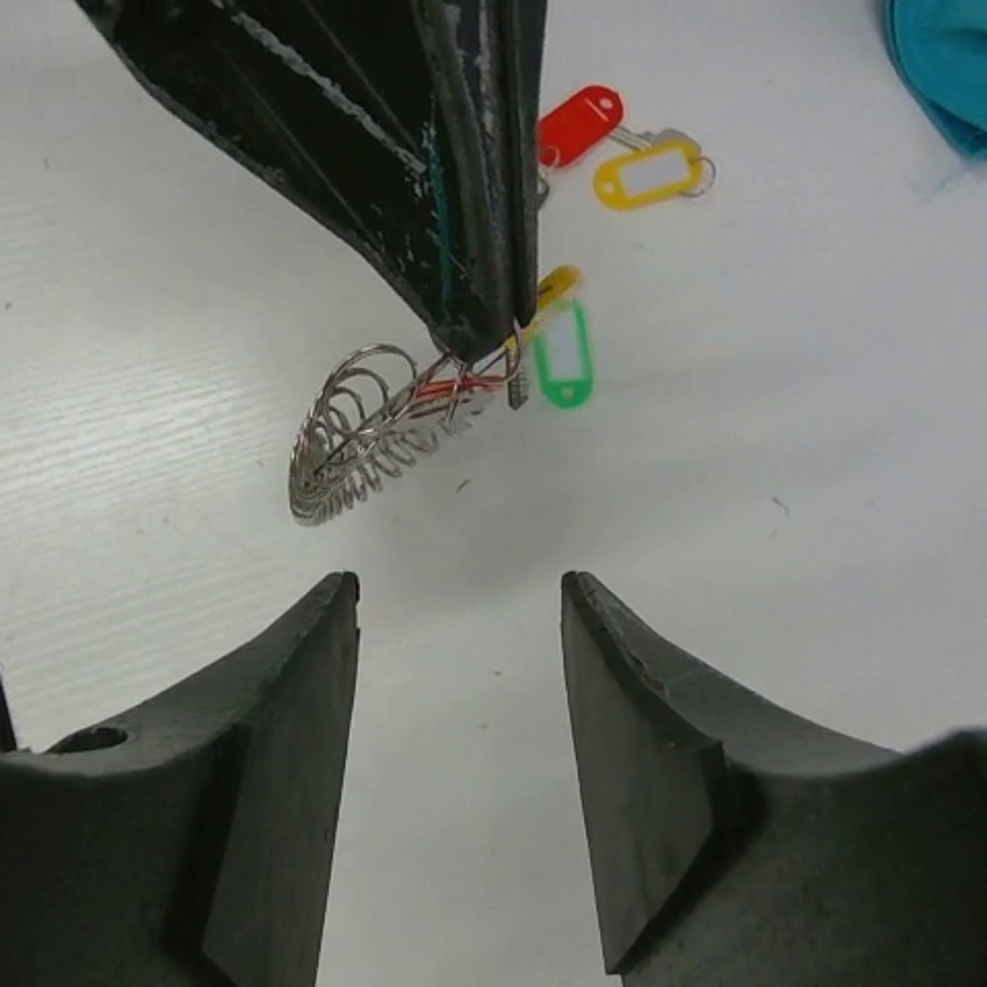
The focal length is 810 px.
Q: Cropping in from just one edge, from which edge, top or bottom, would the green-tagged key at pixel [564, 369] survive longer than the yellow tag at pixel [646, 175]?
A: top
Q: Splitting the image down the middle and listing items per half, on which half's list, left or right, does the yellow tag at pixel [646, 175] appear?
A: right
